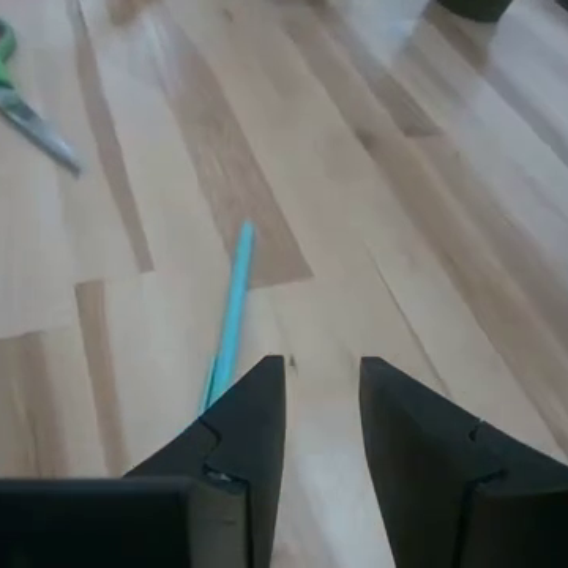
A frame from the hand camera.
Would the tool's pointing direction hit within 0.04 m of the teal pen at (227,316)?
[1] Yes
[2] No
2

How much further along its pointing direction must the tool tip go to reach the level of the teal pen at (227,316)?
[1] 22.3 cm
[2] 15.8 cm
2

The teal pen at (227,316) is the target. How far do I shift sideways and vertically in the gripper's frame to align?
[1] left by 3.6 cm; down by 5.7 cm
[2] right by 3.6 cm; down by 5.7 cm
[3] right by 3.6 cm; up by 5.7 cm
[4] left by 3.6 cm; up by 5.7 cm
1

